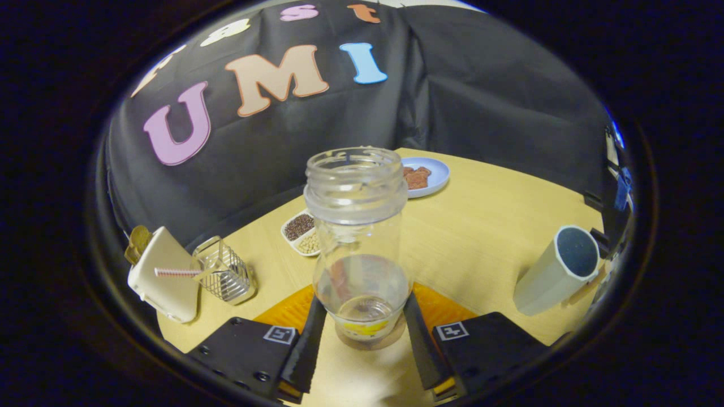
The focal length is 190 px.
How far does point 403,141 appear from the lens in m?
0.832

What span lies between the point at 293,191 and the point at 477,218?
0.571 metres

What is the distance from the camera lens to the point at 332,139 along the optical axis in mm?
623

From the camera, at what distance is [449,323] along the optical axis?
0.076 meters

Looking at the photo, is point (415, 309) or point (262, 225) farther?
point (262, 225)

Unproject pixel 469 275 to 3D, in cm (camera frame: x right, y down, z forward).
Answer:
(14.7, 10.7, 22.6)

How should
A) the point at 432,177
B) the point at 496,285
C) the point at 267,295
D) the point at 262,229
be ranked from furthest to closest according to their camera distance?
the point at 432,177, the point at 262,229, the point at 267,295, the point at 496,285

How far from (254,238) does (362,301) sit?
37.2 centimetres

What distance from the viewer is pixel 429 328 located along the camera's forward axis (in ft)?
0.246

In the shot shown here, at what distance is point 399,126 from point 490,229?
2.306 feet

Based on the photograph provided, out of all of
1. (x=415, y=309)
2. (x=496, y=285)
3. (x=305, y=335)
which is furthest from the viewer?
(x=496, y=285)

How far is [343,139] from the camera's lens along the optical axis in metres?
0.645

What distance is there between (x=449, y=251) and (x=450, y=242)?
2.2 centimetres

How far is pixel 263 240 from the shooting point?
0.356m

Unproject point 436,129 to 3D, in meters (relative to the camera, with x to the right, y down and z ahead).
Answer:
(0.404, -0.548, 0.940)

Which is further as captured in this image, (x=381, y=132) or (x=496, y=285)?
(x=381, y=132)

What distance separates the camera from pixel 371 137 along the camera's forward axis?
27.86 inches

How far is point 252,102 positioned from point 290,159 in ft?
0.907

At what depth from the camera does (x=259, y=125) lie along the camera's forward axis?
1.500ft

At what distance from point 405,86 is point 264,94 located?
66.3cm

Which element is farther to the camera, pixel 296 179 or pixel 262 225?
pixel 296 179

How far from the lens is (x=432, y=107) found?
2.809 ft

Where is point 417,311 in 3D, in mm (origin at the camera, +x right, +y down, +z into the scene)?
(30, 70, 93)
